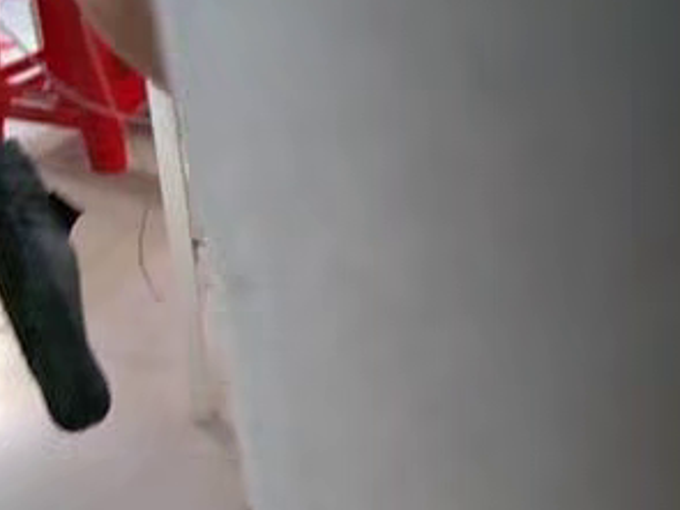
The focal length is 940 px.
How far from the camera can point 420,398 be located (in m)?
0.055

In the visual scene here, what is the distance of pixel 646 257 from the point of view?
0.161ft

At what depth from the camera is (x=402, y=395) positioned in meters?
0.055

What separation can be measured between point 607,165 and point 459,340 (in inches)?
0.51

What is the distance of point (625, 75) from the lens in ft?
0.159

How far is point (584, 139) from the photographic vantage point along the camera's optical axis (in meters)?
0.049

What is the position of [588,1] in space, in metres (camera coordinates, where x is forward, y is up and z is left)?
(0.049, 0.013, -0.013)

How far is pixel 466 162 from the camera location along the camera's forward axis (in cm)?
5.2

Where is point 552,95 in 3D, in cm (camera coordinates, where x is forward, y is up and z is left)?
(5.0, 0.9, -1.1)

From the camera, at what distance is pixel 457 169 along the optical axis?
0.052m

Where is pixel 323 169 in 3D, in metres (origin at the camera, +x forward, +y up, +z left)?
(0.055, 0.005, 0.001)

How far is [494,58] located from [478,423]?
21mm

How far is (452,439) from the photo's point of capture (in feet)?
0.179

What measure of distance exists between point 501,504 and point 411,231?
17 mm

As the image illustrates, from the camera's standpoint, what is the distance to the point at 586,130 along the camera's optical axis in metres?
0.049

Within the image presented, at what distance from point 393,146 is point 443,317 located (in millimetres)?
10
